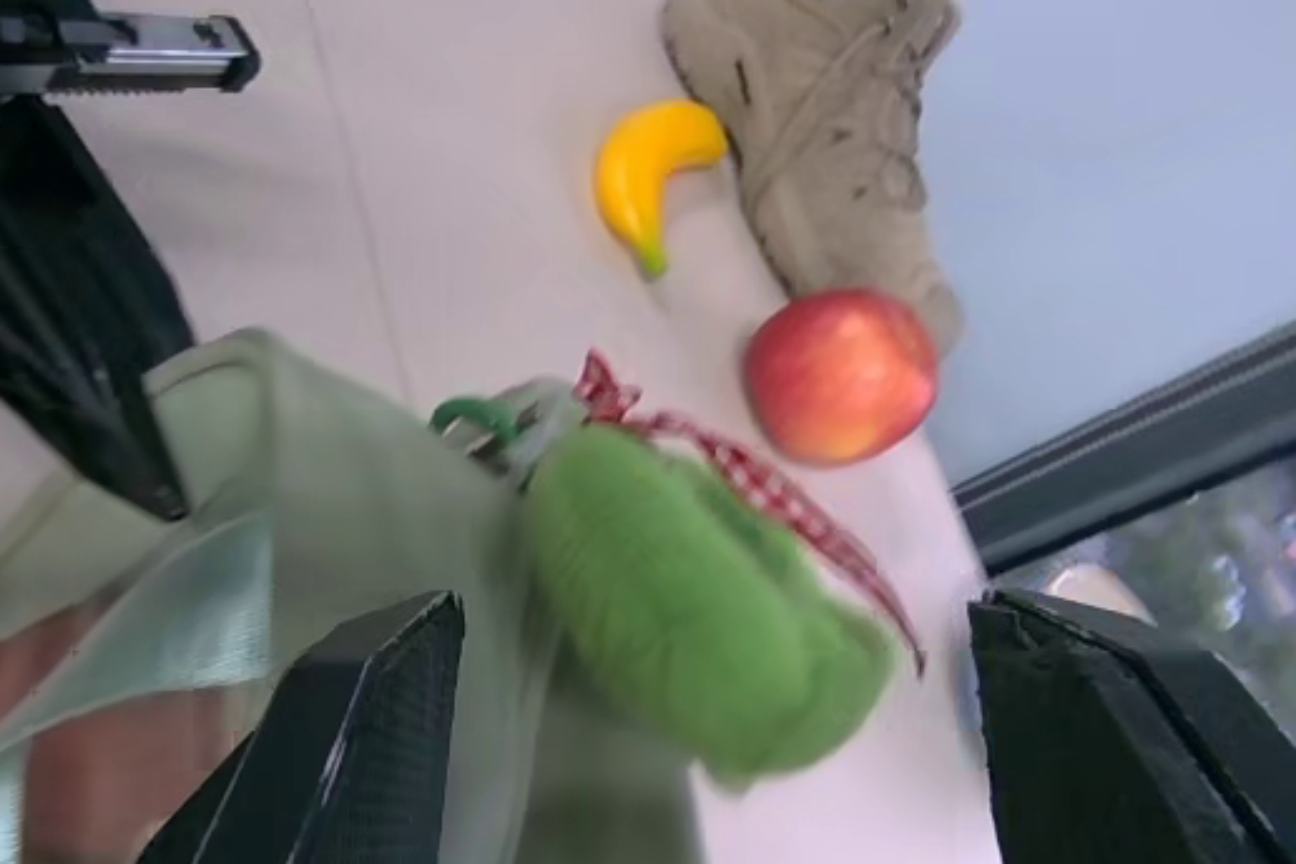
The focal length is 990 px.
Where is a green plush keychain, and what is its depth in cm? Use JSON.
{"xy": [699, 616], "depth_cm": 12.9}
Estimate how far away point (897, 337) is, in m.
0.441
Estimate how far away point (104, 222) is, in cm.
15.8
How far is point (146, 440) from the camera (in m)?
0.150
